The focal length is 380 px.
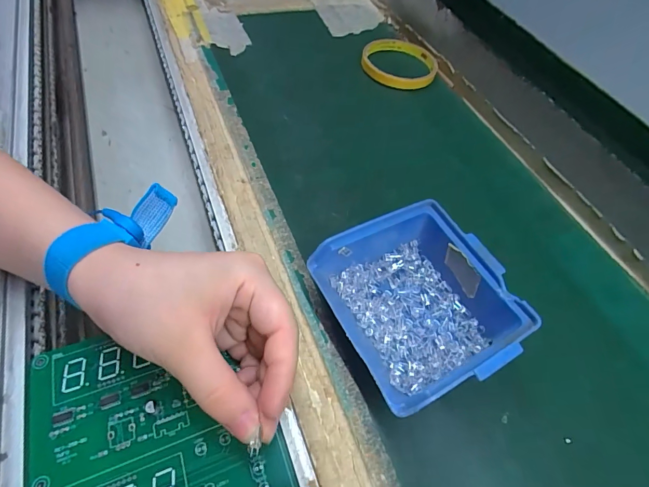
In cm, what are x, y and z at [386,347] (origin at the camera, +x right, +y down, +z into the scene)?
(3.7, 6.3, 22.8)

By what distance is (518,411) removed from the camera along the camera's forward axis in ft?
0.73

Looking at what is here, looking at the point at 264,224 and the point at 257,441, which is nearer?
the point at 257,441

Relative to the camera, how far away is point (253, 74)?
1.254 ft

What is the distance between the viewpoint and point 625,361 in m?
0.24

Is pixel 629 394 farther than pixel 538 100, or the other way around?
pixel 538 100

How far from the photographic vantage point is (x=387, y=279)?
260mm

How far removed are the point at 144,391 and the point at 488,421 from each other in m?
0.20

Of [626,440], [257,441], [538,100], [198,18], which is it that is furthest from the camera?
[198,18]

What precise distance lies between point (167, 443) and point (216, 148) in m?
0.22

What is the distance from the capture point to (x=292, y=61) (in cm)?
38.9

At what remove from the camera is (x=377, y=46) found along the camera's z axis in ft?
1.42

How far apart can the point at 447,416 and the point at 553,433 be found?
2.46 inches

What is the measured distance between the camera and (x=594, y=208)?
299 mm

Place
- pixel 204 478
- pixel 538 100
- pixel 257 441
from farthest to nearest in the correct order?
pixel 538 100
pixel 204 478
pixel 257 441

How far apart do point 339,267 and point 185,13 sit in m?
0.38

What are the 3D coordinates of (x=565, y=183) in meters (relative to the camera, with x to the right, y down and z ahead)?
(0.202, -0.050, 0.315)

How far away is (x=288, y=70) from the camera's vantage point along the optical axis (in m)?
0.38

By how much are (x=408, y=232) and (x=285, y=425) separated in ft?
0.47

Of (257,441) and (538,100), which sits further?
(538,100)

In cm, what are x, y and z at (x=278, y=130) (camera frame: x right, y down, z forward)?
(-4.2, -10.3, 34.2)

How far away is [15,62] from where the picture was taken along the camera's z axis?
0.38m

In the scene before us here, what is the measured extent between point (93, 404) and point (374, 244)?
0.19 metres
